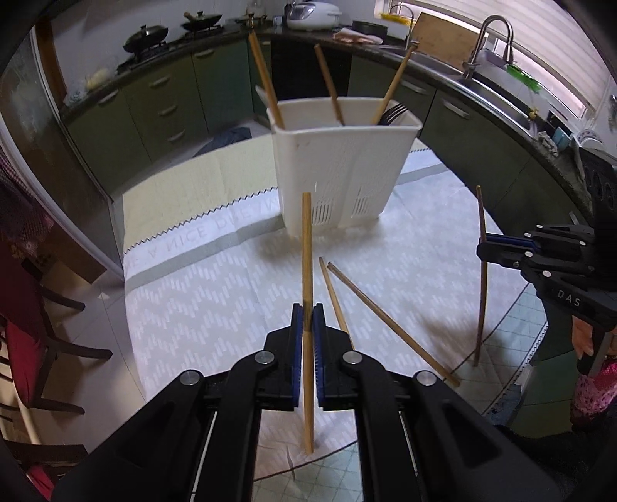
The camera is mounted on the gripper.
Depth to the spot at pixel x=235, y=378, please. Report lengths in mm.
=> Estimated at 68 millimeters.
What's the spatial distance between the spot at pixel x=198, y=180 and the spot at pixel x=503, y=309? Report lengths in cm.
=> 53.4 centimeters
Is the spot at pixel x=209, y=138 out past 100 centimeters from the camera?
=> Yes
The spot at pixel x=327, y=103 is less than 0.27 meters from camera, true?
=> Yes
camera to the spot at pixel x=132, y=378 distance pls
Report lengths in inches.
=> Estimated at 30.3 inches.
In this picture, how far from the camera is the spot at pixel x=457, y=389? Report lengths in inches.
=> The spot at pixel x=457, y=389 sits about 8.3 inches away.
